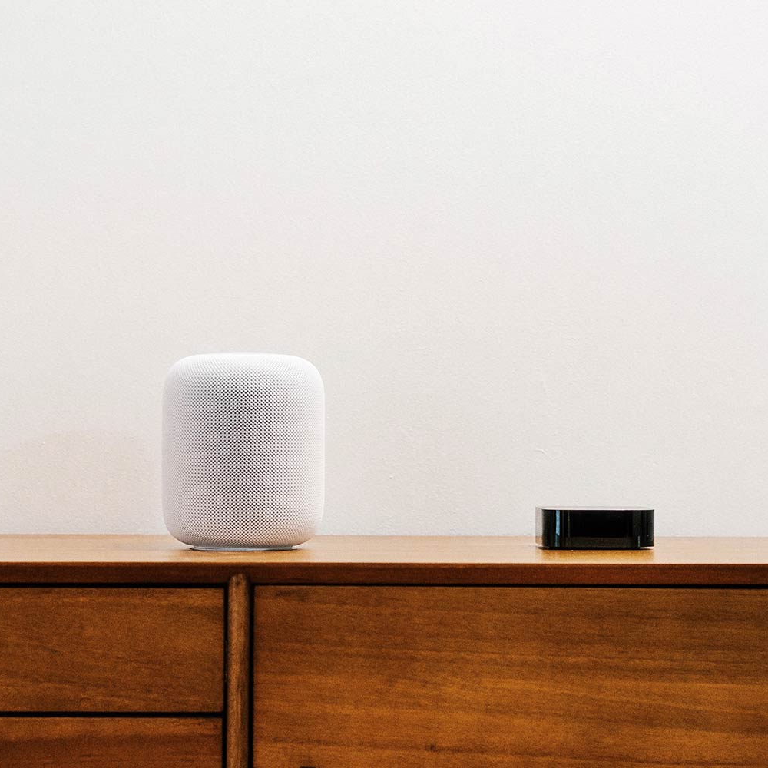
The rounded white device is roughly 0.5 ft across.
In this image, the depth of the rounded white device is roughly 4.3 ft.
